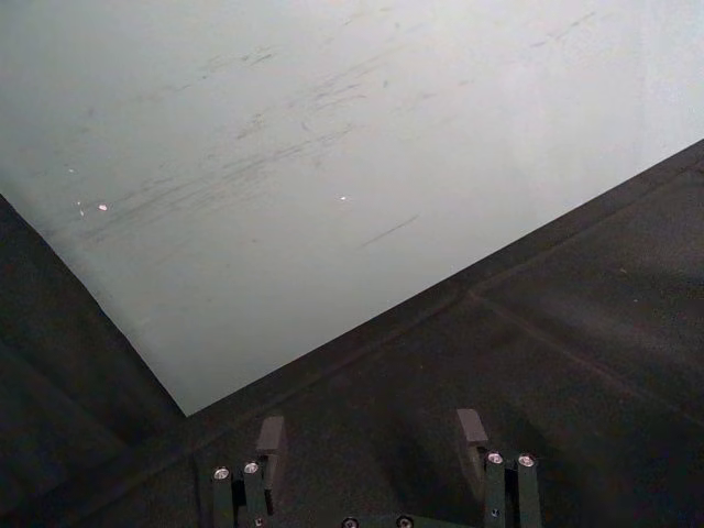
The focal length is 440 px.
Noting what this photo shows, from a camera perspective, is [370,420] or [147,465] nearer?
[370,420]

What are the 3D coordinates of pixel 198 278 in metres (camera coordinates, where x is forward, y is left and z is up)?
(0.682, 0.245, -0.034)

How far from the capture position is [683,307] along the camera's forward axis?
32.1 cm

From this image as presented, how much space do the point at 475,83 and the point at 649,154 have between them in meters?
0.474

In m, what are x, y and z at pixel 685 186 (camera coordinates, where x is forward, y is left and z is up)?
(0.447, -0.346, 0.074)

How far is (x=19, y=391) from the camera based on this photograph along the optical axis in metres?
0.531

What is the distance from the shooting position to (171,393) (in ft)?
2.377

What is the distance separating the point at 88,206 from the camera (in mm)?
604

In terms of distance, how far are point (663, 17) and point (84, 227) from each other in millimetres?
1088

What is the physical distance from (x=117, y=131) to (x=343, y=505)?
553 mm

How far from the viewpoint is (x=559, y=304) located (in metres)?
0.367

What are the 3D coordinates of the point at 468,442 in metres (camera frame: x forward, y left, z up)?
(0.165, -0.044, -0.071)

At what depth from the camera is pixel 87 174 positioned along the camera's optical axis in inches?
23.30

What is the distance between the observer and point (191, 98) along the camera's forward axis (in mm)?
604

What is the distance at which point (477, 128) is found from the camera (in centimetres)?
76.5

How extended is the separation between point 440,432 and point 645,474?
0.388 ft

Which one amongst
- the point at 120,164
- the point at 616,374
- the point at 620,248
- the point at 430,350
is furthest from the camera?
the point at 120,164

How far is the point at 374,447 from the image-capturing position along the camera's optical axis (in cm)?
30.8

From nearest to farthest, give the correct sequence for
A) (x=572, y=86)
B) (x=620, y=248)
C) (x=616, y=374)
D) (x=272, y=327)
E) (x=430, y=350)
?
(x=616, y=374), (x=430, y=350), (x=620, y=248), (x=272, y=327), (x=572, y=86)

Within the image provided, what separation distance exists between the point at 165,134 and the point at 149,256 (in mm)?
182

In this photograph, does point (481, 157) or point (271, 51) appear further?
point (481, 157)

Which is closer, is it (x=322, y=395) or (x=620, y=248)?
(x=322, y=395)

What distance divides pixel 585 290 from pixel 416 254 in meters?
0.438
